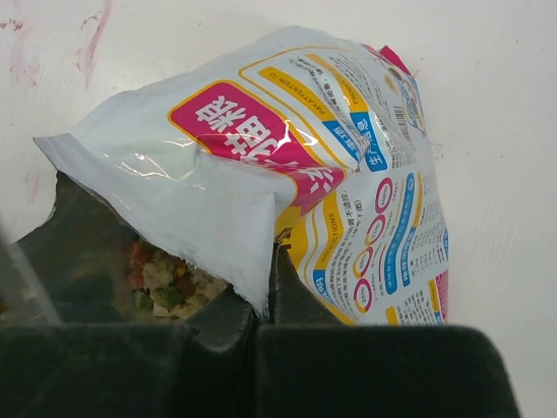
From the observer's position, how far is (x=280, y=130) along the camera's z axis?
0.16 metres

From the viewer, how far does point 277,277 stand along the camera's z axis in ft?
0.37

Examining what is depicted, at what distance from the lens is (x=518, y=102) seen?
1.327 ft

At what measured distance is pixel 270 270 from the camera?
0.389 ft

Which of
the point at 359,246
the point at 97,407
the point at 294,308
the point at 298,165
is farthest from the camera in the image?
the point at 359,246

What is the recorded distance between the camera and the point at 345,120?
187 mm

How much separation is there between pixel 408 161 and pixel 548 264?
28.5cm

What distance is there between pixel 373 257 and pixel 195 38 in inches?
12.24

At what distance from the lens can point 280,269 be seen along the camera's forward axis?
12.0 centimetres

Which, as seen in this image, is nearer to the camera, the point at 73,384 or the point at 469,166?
the point at 73,384

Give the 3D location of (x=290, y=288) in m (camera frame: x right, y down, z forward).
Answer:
(0.003, 0.020, 0.103)

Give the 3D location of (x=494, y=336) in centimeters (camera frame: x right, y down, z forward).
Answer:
(22.3, 13.1, 40.4)

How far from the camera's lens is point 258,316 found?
0.289 feet

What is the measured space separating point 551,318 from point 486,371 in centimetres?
46.9

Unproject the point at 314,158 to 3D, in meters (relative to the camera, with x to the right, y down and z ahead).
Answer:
(0.015, -0.021, 0.164)

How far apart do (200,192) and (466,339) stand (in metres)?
0.11

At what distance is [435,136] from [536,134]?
107 mm

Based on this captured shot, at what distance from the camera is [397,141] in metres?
0.22

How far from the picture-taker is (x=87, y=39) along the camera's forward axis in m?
0.40

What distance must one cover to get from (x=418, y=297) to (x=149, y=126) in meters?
0.19

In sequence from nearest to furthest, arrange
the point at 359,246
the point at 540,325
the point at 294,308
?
the point at 294,308
the point at 359,246
the point at 540,325

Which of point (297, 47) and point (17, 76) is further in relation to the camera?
point (17, 76)
